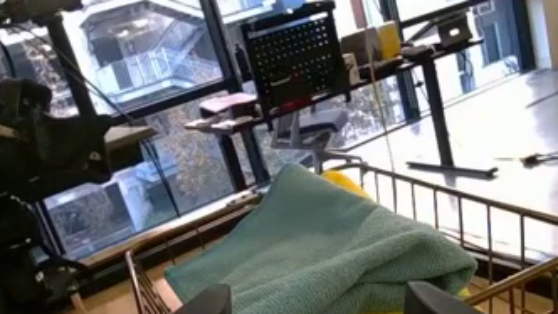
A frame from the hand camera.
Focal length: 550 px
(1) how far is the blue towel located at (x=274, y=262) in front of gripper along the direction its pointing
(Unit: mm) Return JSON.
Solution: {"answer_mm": 237}
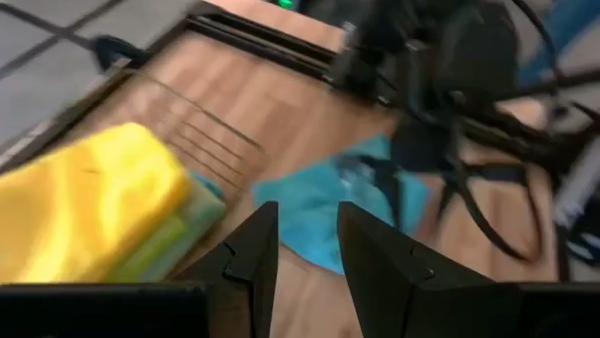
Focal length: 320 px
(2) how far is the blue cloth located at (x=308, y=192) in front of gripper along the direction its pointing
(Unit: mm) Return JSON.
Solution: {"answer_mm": 326}
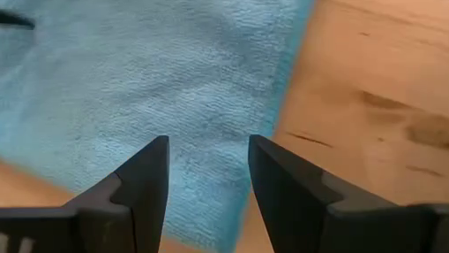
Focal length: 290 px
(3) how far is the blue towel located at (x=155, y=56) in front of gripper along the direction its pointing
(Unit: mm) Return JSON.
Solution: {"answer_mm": 51}
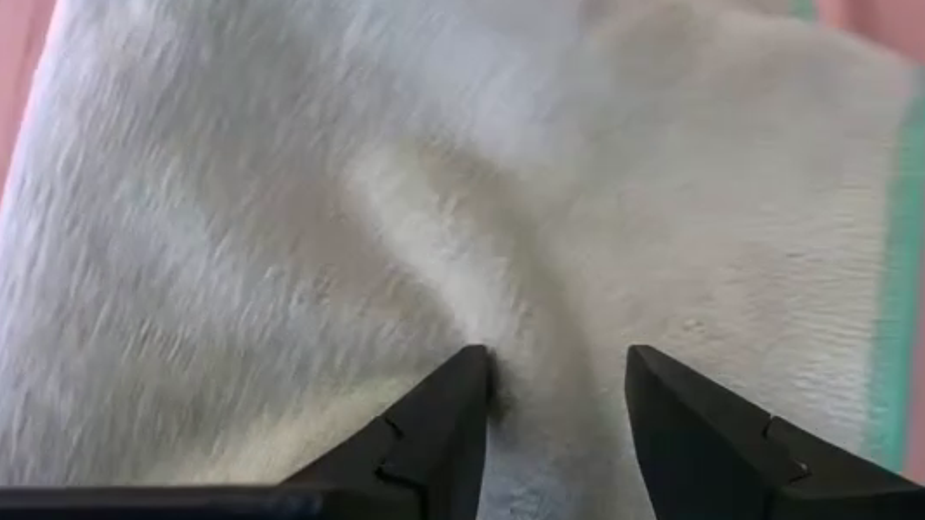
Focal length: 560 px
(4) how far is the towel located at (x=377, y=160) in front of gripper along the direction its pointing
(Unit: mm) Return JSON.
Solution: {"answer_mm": 31}
